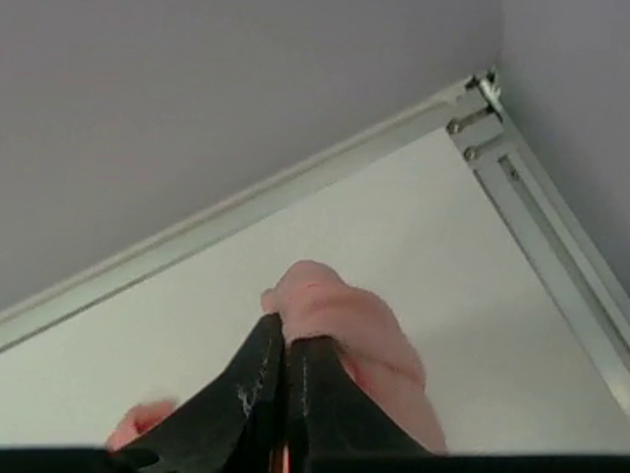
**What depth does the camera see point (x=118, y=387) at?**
Approximately 0.560 m

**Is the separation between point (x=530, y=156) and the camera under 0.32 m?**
Nope

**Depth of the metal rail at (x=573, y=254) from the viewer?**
Approximately 0.541 m

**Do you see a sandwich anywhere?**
Nope

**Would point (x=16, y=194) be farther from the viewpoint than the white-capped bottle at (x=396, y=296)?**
White-capped bottle not found

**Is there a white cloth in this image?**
Nope

